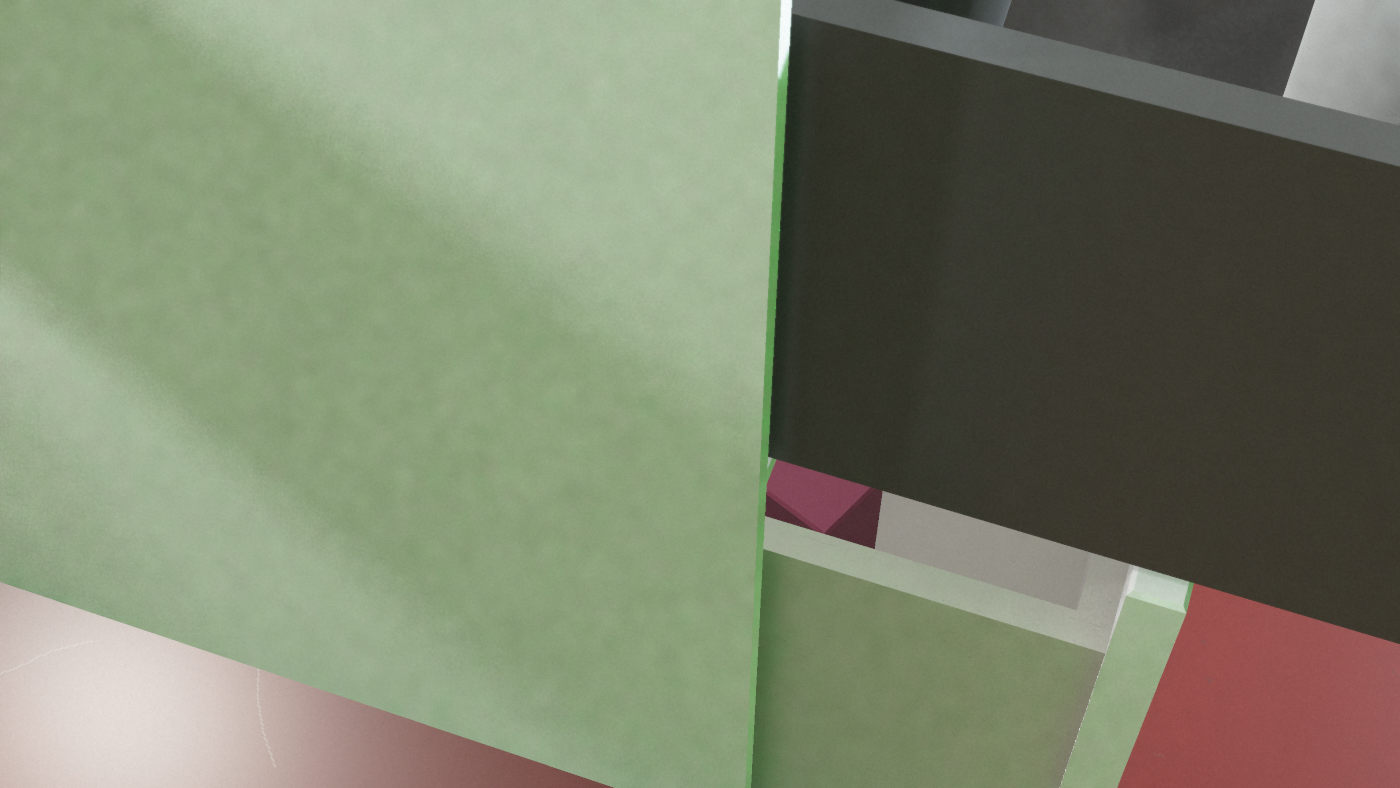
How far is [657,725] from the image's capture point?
50.5 centimetres

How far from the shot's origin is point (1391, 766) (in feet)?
1.800

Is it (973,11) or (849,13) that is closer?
(849,13)

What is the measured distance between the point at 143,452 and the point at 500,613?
9.3cm

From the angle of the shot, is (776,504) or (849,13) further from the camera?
(776,504)

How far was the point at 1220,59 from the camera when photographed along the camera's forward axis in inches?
18.54

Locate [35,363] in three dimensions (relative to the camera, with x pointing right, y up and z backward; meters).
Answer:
(-0.152, 0.007, -0.467)

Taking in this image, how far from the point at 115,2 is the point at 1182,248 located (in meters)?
0.184

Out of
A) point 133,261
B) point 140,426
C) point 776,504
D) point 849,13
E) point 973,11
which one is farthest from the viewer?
point 776,504

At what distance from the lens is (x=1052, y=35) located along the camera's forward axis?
0.475 m

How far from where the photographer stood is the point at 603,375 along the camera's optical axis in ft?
1.278

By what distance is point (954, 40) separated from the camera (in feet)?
1.010

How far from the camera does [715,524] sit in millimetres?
419

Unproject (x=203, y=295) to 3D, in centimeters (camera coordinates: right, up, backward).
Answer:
(-10.1, 2.0, -41.7)

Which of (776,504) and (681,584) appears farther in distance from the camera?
(776,504)

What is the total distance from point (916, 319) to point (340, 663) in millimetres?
242

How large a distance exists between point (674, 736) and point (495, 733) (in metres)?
0.061

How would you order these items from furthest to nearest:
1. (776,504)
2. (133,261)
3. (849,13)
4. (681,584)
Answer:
1. (776,504)
2. (681,584)
3. (133,261)
4. (849,13)

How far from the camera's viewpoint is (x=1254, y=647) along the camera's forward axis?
57.0cm

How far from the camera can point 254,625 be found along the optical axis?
1.780 feet

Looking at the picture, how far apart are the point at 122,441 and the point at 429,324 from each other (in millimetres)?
123

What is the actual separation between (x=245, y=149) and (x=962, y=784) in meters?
0.237

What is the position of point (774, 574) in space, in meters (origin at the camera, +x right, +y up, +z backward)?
(0.016, -0.039, -0.447)
